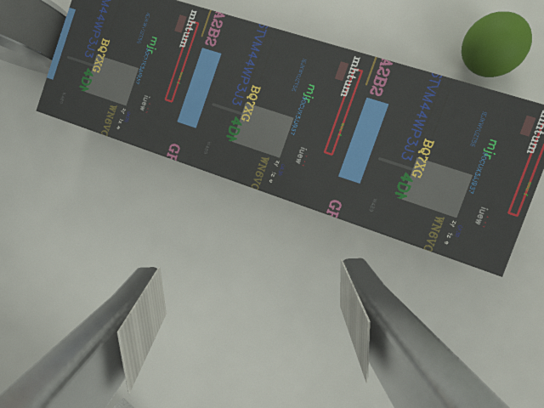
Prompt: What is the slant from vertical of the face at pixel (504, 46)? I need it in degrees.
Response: Approx. 65 deg.

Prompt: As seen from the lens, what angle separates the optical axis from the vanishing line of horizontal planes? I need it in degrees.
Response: Approx. 81 deg.

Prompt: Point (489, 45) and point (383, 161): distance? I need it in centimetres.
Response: Approx. 8.3 cm.

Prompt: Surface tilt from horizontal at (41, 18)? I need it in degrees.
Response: Approx. 74 deg.

